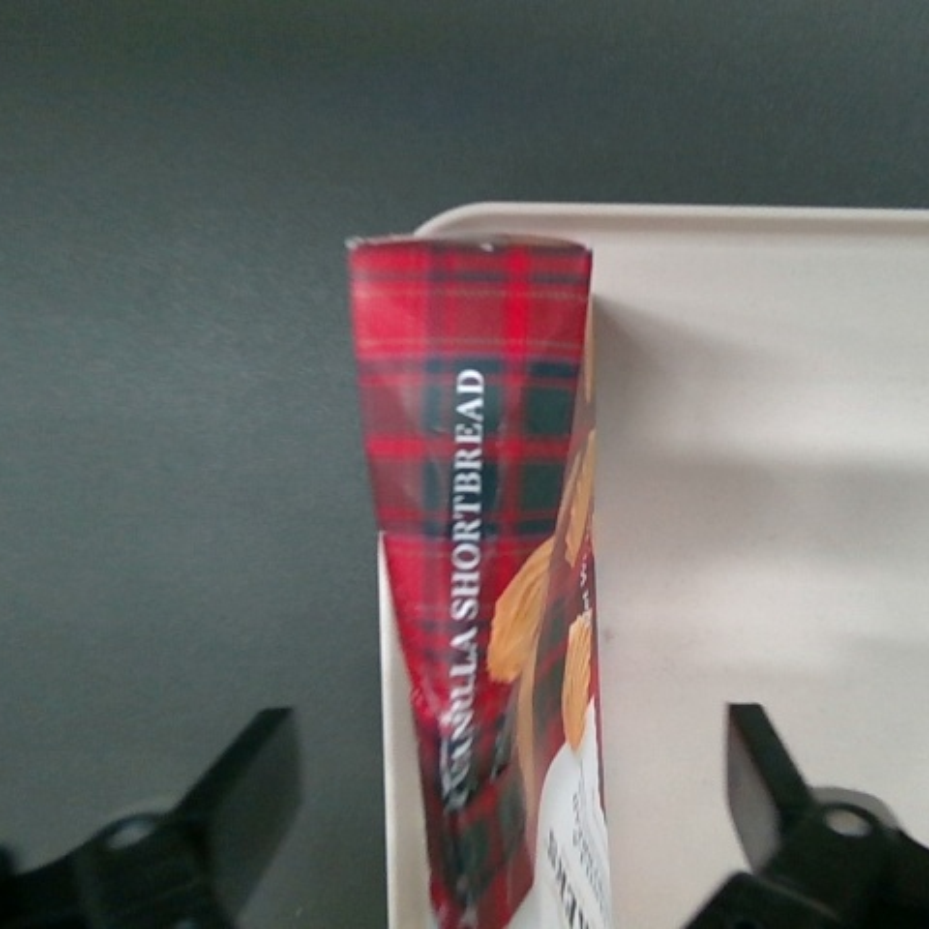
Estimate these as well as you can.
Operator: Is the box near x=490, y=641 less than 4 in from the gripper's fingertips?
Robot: Yes.
